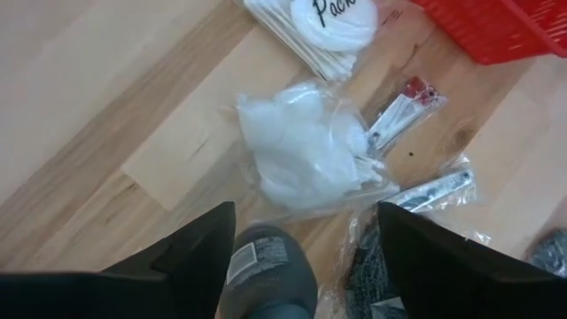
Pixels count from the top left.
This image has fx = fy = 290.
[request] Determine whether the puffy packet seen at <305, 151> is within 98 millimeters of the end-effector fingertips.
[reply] Yes.
